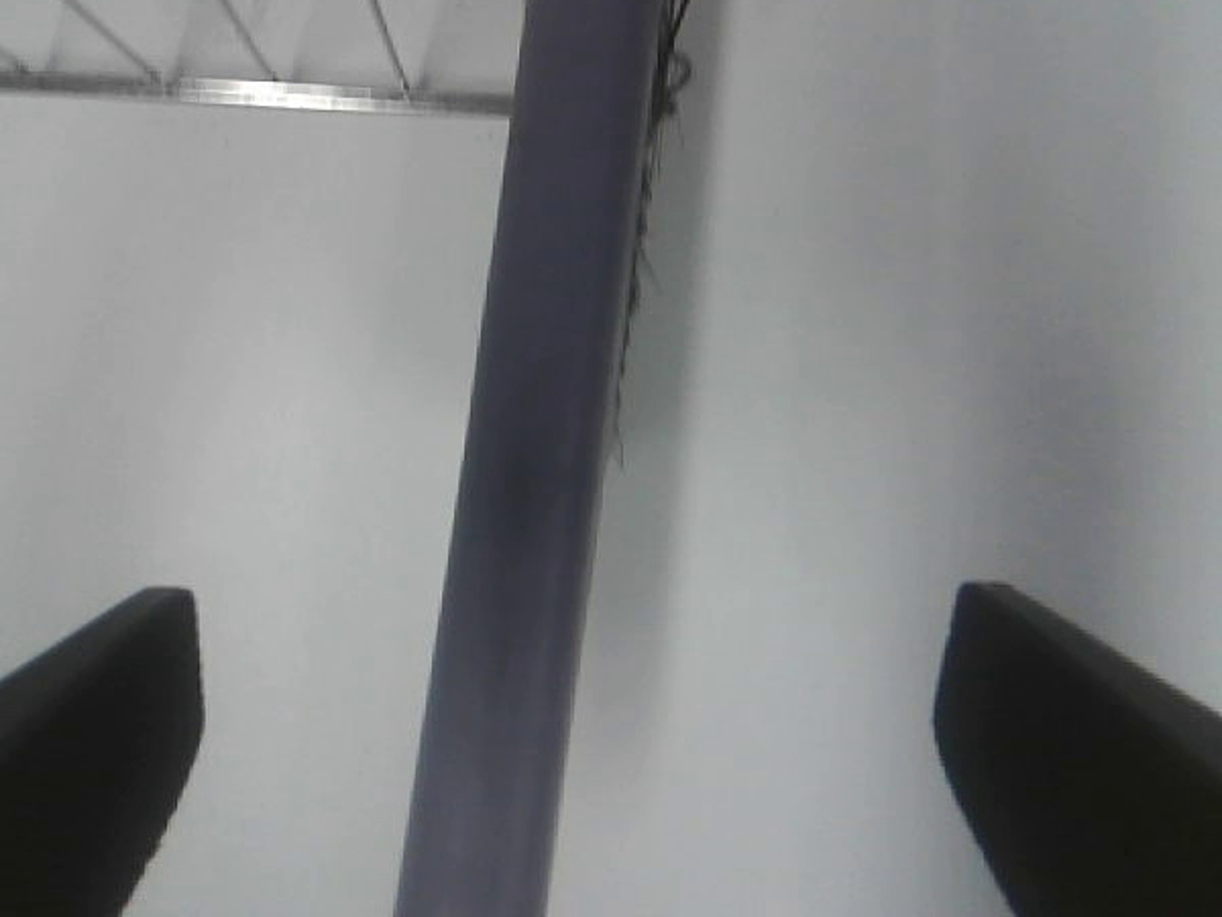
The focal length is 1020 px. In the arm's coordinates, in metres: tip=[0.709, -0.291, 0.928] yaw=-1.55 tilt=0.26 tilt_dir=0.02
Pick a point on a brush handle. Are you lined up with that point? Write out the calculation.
Brush handle: pixel (540, 467)
Going straight down, the gripper lands at: (561, 506)
Error right in the image ≈ -0.004 m
Error up in the image ≈ 0.007 m
Image right, in the arm's axes = (cos(yaw), sin(yaw)) = (cos(-1.55), sin(-1.55)) = (0.021, -1.000)
Image up, in the arm's axes = (-sin(yaw), cos(yaw)) = (1.000, 0.021)
Move = error right * image right + error up * image up = -0.004 * (0.021, -1.000) + 0.007 * (1.000, 0.021) = (0.007, 0.004) m
Goal = tip + move = (0.709, -0.291) + (0.007, 0.004) = (0.716, -0.287) m
Distance to move = sqrt(0.007^2 + 0.004^2) = 0.008 m
Lined up (within 0.02 m)? 0.008 < 0.02, so yes
